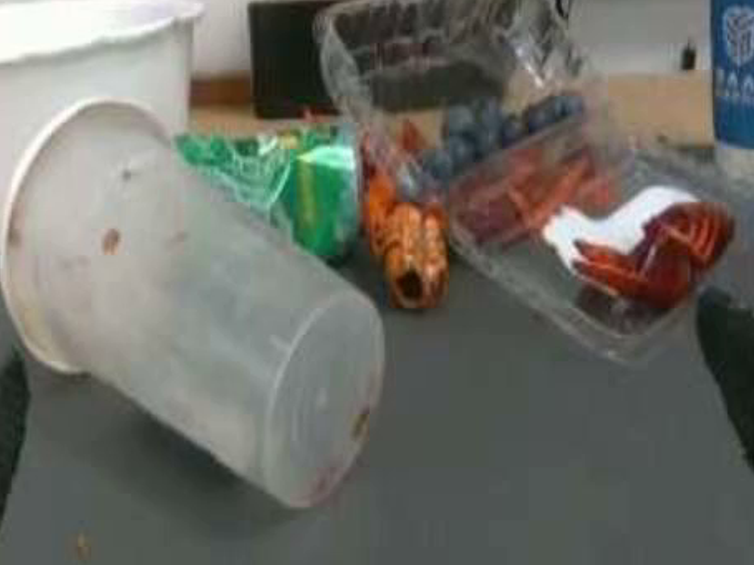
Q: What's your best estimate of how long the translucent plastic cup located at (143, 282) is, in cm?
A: 15.2 cm
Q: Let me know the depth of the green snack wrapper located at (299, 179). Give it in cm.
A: 41.3 cm
